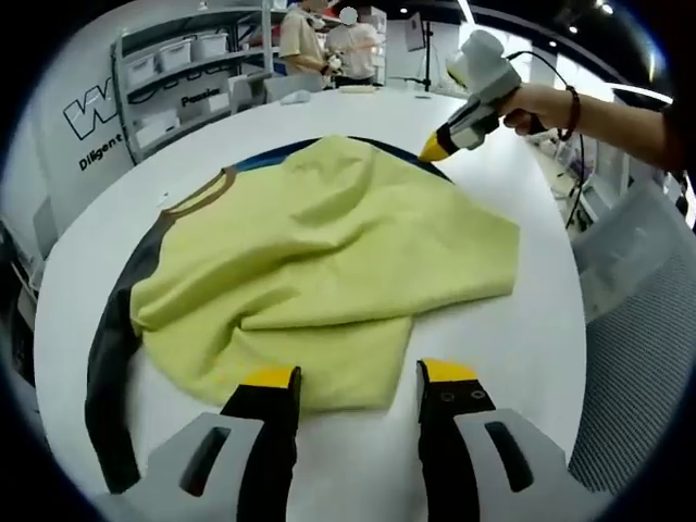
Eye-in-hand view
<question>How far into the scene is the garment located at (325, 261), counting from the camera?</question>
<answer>~16.7 cm</answer>
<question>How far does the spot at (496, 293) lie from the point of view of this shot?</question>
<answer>~16.0 cm</answer>
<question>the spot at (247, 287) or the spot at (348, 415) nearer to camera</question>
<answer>the spot at (348, 415)</answer>
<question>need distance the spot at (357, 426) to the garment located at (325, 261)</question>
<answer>~11.4 cm</answer>
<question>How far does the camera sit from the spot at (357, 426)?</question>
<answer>~10.8 cm</answer>
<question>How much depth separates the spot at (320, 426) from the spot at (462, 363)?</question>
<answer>~2.1 cm</answer>
